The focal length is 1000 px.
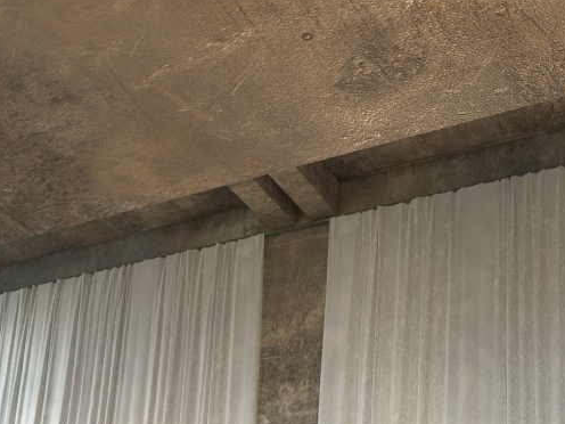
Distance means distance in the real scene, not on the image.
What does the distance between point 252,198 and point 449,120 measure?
404 inches

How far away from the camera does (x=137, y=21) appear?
13.9 feet

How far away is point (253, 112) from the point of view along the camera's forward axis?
4.70 m

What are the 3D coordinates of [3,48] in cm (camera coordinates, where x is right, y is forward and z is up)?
(-118, 441, 68)

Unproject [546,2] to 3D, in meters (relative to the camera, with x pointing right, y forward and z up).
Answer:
(0.97, 4.06, 0.75)

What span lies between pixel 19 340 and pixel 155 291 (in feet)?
9.27

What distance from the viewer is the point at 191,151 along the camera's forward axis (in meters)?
4.99

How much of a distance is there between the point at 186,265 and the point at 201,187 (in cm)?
1077

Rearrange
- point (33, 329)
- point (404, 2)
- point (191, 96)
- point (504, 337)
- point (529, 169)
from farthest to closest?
point (33, 329) → point (529, 169) → point (504, 337) → point (191, 96) → point (404, 2)

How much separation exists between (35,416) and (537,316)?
26.7ft

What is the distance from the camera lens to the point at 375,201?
49.0 ft

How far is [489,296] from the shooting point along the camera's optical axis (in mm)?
13121

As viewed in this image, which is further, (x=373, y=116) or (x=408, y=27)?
(x=373, y=116)

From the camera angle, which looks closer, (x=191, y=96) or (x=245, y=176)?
(x=191, y=96)

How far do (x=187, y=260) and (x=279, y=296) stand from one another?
1815mm

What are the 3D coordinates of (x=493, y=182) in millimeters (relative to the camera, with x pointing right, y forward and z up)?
(2792, 13930, 345)

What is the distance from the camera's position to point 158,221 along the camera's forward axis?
656 inches

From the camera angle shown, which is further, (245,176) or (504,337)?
(504,337)

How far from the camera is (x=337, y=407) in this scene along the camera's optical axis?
43.8ft

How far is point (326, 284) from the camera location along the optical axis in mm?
14645

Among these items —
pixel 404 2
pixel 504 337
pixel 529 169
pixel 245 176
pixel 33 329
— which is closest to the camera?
pixel 404 2

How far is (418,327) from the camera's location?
1343cm

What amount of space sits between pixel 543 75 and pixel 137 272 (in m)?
12.5
